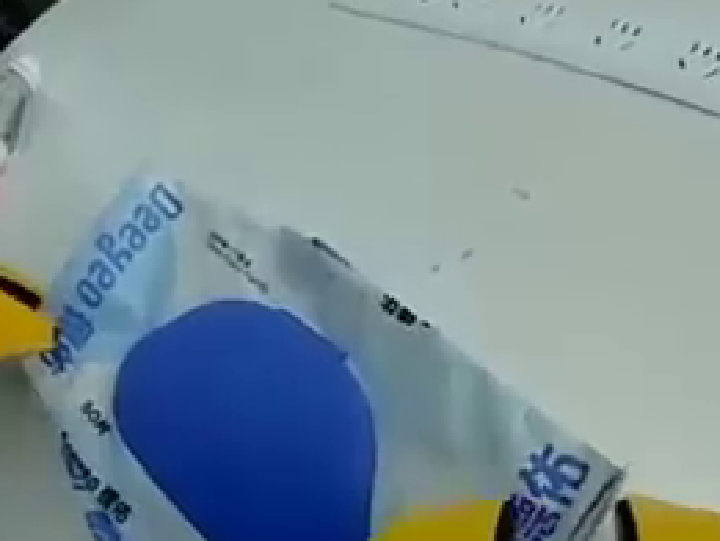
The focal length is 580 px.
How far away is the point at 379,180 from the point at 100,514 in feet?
0.539

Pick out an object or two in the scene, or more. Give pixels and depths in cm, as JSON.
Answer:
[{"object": "long white power strip", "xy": [605, 42], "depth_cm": 23.3}]

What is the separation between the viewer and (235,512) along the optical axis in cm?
16.0

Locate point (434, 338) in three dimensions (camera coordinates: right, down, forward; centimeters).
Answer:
(2.1, 1.9, 16.3)

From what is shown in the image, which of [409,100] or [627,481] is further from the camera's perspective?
[409,100]

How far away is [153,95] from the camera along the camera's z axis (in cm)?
33.1

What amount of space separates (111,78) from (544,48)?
0.966 feet

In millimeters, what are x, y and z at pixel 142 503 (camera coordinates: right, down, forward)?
(-78, 76, 176)

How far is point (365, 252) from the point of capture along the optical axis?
0.208 metres

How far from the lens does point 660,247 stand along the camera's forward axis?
0.554ft

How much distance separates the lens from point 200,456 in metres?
0.173

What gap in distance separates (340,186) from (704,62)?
0.543 ft

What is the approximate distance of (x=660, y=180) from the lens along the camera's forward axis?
18.3 cm

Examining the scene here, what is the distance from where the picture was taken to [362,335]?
0.571ft

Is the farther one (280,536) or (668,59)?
(668,59)

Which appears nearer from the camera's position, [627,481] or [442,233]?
[627,481]

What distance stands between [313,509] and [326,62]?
0.217 meters

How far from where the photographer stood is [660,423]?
0.140 meters
